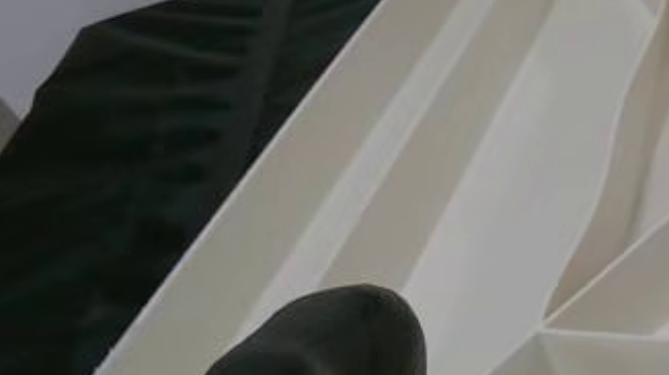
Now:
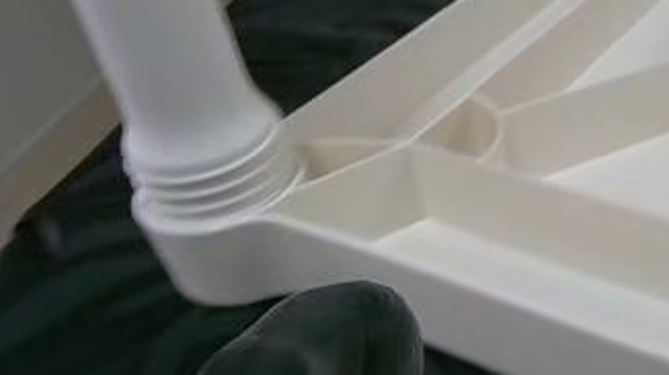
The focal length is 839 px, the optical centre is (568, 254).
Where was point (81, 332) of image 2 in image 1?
out of view
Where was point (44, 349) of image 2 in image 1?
out of view
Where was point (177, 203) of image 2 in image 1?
out of view
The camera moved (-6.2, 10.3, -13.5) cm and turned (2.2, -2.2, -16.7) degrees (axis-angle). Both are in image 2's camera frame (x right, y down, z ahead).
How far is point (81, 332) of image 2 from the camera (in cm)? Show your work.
Same point in image 1: out of view, so can't triangulate
Depth ≈ 28.9 cm
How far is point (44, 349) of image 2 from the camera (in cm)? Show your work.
Same point in image 1: out of view, so can't triangulate
Depth ≈ 28.5 cm
